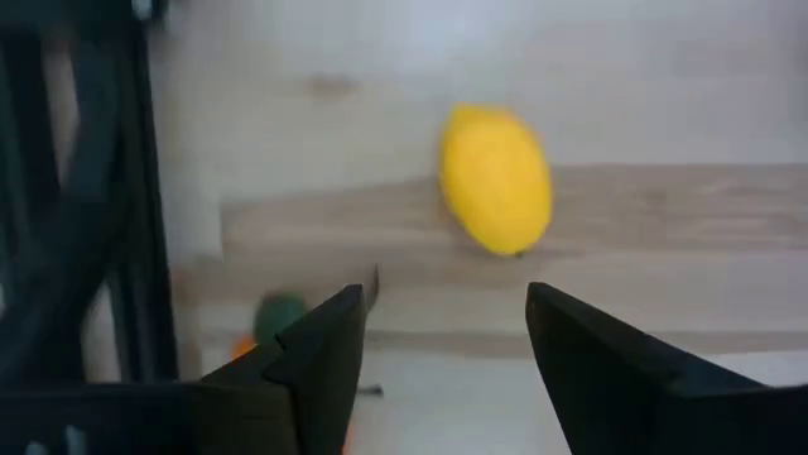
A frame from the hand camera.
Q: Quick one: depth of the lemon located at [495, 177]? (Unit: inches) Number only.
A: 7
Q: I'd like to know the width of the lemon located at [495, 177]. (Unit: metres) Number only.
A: 0.05
